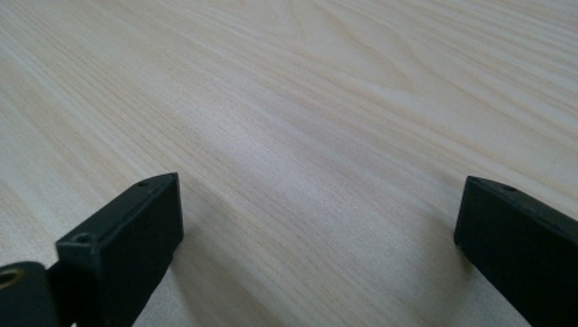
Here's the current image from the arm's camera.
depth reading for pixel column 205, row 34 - 145 mm.
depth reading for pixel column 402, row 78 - 133 mm.
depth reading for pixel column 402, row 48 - 141 mm.
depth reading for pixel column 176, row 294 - 93 mm.
